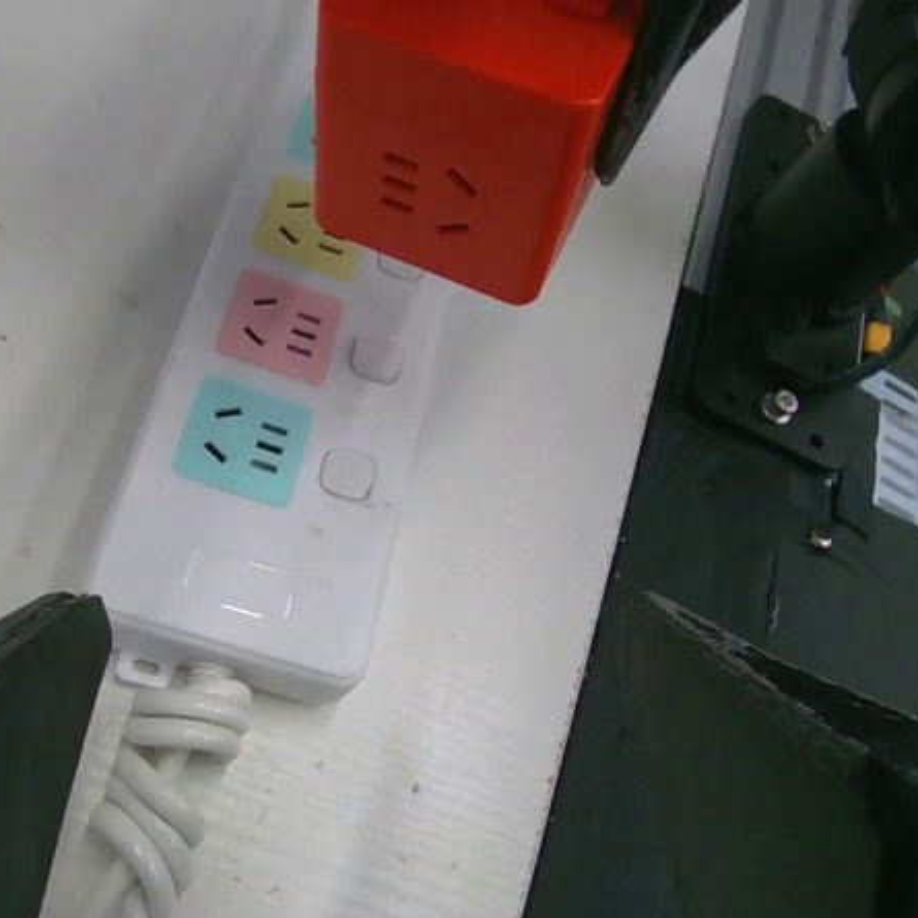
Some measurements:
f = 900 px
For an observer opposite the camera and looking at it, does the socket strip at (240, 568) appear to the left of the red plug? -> no
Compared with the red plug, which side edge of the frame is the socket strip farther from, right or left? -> right
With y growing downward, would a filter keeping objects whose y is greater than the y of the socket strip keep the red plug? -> no
